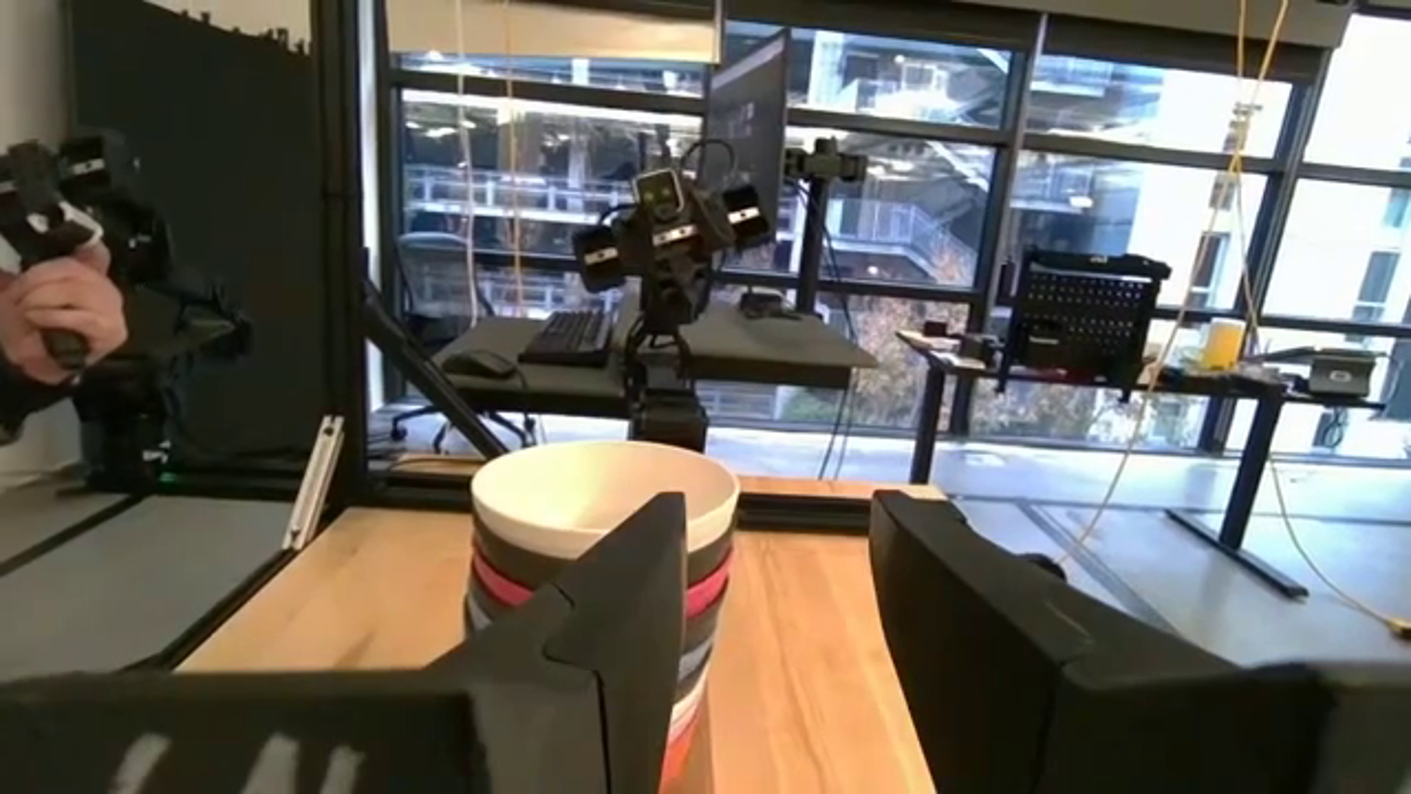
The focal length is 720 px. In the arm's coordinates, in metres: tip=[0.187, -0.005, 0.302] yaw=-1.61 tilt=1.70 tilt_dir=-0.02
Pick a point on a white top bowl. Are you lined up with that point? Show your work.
White top bowl: at (556, 492)
Spot straight below the gripper: below the picture
Error right in the picture ≈ -0.102 m
Error up in the picture ≈ 0.323 m
Picture right, in the arm's axes = (cos(yaw), sin(yaw)) = (cos(-1.61), sin(-1.61)) = (-0.039, -0.999)
Picture up, in the arm's axes = (-sin(yaw), cos(yaw)) = (0.999, -0.039)
Move = error right × picture right + error up × picture up = -0.102 × (-0.039, -0.999) + 0.323 × (0.999, -0.039) = (0.327, 0.089) m
New position = tip + move = (0.187, -0.005) + (0.327, 0.089) = (0.514, 0.084) m
Length of the move = √(0.327² + 0.089²) = 0.339 m
Lined up (within 0.02 m)? 0.339 ≥ 0.02, so no
